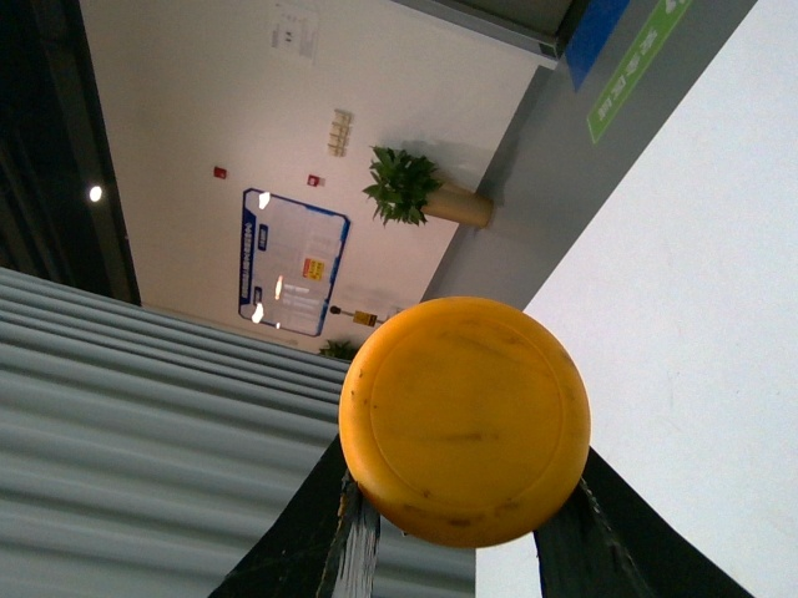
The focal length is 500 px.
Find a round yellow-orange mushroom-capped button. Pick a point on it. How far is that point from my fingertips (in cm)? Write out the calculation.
Where the fingertips would meet: pixel (438, 416), depth ≈ 10.0 cm
Round yellow-orange mushroom-capped button: pixel (464, 417), depth ≈ 7.3 cm
Forward = object depth - fingertip depth = 7.3 - 10.0 = -2.7 cm
Right of the fingertips ≈ 0.2 cm
Down from the fingertips ≈ -0.6 cm
Distance = √(forward² + right² + down²) = √((-2.7)² + 0.2² + (-0.6)²) = 2.8 cm
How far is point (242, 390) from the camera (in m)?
1.375
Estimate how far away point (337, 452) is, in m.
0.076
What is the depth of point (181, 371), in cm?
136.5
